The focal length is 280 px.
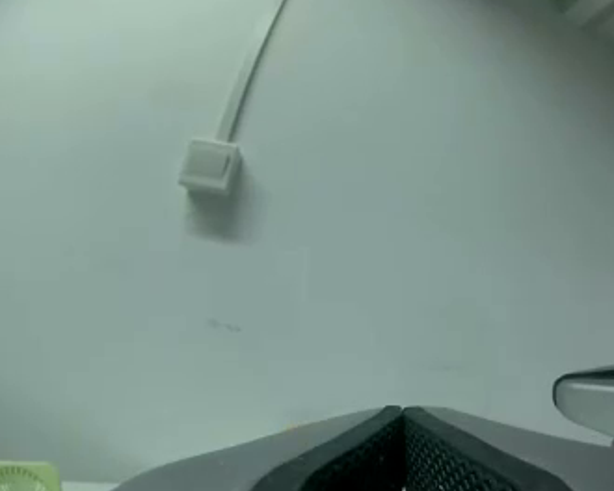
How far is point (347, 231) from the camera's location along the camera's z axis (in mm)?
530

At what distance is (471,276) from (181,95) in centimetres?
71.3

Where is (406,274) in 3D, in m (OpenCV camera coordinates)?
(0.190, 0.055, 0.519)

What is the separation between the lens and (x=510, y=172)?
56.0cm

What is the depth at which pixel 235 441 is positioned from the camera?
46.6cm

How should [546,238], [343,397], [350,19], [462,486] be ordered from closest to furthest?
[462,486], [343,397], [546,238], [350,19]

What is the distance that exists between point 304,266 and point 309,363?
17.6cm

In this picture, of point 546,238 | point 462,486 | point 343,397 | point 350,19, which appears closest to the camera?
point 462,486

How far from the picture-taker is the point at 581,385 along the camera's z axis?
0.297ft

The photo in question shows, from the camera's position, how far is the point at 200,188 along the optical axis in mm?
503

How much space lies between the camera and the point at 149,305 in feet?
1.66

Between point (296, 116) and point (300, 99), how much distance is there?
1.63 inches

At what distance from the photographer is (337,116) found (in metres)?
0.57

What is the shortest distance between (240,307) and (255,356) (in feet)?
0.29

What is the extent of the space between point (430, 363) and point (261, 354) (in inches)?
12.88

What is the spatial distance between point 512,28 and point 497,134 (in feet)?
1.56

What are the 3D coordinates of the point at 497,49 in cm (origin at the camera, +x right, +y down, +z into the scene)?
(50.7, -60.4, 62.0)

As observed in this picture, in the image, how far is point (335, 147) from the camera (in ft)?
1.82

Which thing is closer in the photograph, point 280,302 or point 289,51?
point 280,302

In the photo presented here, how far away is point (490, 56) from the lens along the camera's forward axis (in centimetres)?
61.3

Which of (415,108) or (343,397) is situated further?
(415,108)

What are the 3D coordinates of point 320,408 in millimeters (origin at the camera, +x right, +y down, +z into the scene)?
(13, 298, 478)
